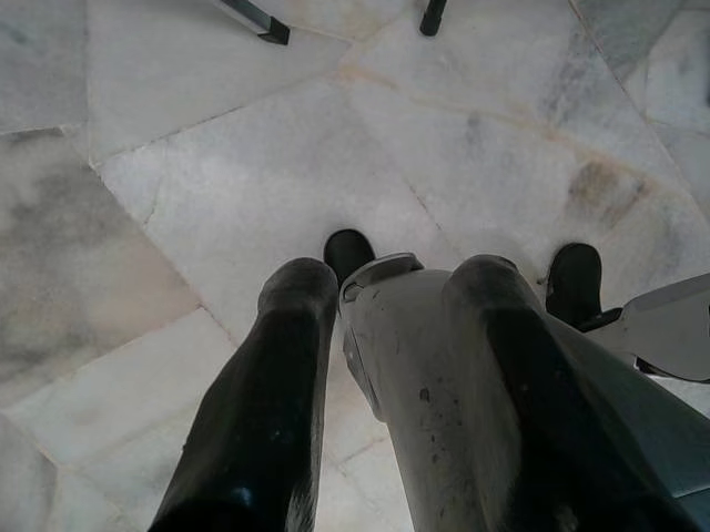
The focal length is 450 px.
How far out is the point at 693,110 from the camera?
60.2 centimetres

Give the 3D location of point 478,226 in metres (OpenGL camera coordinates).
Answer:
(0.166, 0.054, -0.611)

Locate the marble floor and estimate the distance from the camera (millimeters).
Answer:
[168, 167], 570 millimeters

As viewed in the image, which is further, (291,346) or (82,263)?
(82,263)

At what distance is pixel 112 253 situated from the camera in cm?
58.2

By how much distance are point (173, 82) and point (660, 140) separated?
643 millimetres

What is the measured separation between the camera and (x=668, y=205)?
2.033 feet

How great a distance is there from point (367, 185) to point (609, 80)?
0.350m

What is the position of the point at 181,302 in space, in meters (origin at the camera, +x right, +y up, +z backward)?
(-0.228, -0.046, -0.592)

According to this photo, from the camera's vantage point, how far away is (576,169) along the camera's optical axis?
1.986ft

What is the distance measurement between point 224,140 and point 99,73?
16.9cm

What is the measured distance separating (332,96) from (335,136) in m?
0.050

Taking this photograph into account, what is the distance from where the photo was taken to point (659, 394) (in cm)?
12.6

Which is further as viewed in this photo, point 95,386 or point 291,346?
point 95,386

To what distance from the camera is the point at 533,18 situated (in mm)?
576

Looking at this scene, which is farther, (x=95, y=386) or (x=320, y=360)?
(x=95, y=386)

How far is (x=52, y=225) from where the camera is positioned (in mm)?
576

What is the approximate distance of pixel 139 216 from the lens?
0.577 meters
